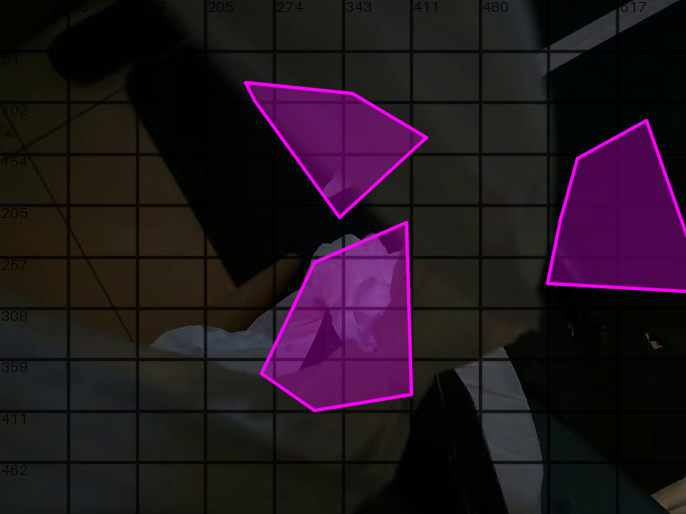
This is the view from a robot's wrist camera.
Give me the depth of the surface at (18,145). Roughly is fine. Somewhere near 662 mm.
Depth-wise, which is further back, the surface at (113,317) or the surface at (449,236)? The more distant is the surface at (113,317).
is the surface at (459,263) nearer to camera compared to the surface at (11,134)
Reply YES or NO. YES.
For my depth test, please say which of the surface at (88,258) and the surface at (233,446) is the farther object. The surface at (88,258), it's more distant.
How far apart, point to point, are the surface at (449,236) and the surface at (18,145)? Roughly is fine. Around 780 mm, point to point.
